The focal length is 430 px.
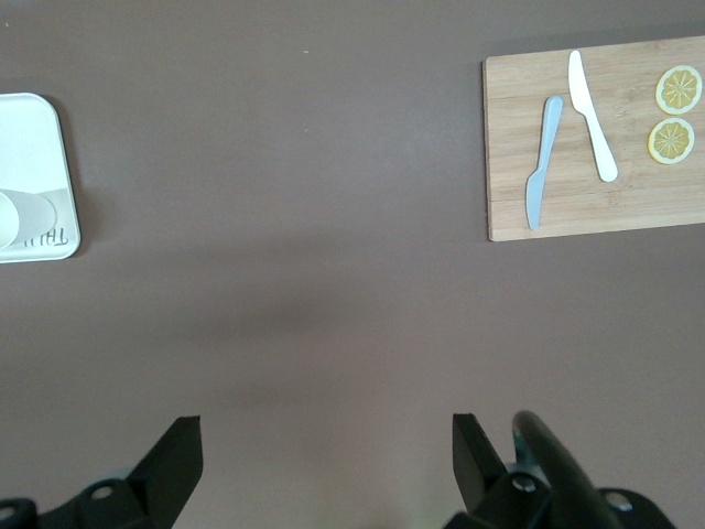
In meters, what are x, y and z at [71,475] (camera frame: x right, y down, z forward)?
(-0.445, 0.328, 0.662)

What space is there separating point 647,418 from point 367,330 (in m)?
0.454

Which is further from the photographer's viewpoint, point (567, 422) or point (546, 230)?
point (567, 422)

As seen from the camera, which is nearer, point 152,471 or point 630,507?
point 630,507

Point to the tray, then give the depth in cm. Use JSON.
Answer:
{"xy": [44, 142], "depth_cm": 56.7}

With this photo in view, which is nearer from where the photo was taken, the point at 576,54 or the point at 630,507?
the point at 630,507

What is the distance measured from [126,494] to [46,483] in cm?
76.2

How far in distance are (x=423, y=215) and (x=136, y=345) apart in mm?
459

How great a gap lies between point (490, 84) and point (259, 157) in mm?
320

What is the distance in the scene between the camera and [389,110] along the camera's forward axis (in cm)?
56.6

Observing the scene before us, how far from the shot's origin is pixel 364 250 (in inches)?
23.62

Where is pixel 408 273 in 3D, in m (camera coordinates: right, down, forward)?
(0.075, 0.011, 0.606)

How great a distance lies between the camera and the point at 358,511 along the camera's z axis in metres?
0.676

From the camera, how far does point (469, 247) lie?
60.0cm

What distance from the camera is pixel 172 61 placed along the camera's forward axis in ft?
1.817

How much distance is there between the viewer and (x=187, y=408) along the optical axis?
2.108 feet

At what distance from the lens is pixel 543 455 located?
0.107 m

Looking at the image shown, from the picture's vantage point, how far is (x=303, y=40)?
1.804 ft
